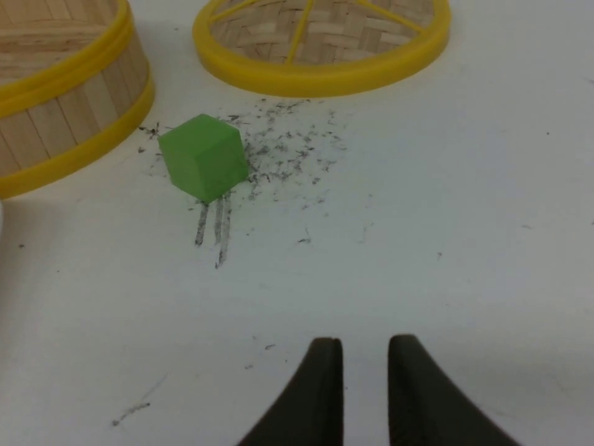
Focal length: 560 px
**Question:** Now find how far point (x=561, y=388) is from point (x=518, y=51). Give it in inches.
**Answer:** Close to 11.9 in.

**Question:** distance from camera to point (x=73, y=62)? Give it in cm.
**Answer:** Maybe 35.2 cm.

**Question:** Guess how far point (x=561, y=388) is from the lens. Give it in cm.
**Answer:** Looks like 22.5 cm.

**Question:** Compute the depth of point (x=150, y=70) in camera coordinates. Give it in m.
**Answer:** Somewhere near 0.449 m.

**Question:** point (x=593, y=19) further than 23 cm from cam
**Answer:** Yes

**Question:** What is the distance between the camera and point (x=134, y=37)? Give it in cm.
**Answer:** About 41.3 cm from the camera.

